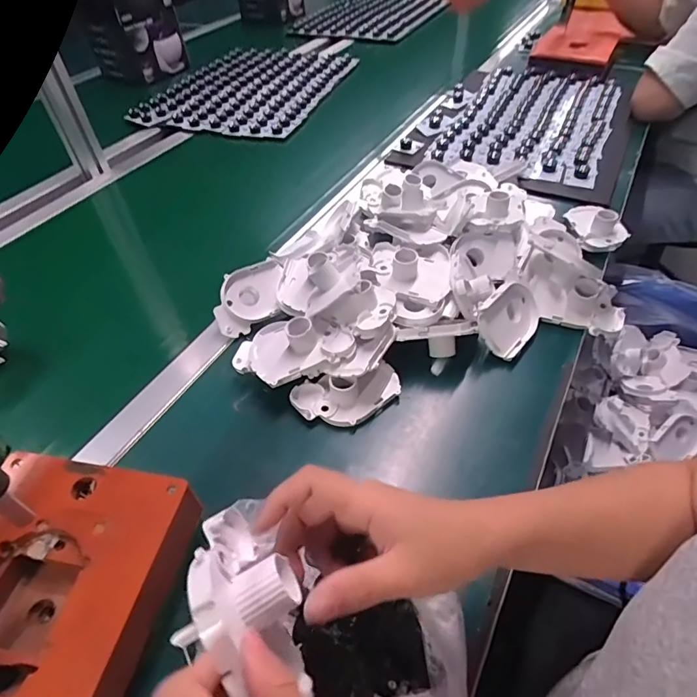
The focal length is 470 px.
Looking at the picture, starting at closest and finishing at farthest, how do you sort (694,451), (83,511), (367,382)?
1. (83,511)
2. (367,382)
3. (694,451)

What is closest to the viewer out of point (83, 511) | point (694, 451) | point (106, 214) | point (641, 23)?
point (83, 511)

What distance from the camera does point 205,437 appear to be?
459 millimetres

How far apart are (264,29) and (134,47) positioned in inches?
16.25

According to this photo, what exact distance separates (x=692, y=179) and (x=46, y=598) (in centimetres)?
119.6

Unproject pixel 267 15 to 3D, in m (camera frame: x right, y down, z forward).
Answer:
(-0.220, -0.911, 1.283)

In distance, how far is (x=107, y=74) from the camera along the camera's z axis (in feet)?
3.629

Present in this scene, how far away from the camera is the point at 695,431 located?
0.702m

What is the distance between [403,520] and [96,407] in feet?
3.639

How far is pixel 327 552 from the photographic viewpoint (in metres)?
0.275

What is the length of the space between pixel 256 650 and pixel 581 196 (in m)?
0.716

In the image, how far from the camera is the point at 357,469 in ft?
1.397

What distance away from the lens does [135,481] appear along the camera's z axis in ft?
1.136

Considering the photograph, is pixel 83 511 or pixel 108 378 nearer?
pixel 83 511

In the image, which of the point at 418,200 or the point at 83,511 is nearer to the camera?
the point at 83,511

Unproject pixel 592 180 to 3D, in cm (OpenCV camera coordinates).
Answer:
(37.0, -25.5, 71.3)

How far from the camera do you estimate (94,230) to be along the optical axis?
38.03 inches

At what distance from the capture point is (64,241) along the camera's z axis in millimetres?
965

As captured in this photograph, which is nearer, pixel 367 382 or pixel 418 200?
pixel 367 382

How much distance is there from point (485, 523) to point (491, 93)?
913 millimetres

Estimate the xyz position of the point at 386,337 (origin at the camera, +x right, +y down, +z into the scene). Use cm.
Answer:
(3.6, -1.0, 45.1)

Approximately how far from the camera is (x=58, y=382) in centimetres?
108.5

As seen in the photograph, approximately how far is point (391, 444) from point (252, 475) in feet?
0.434
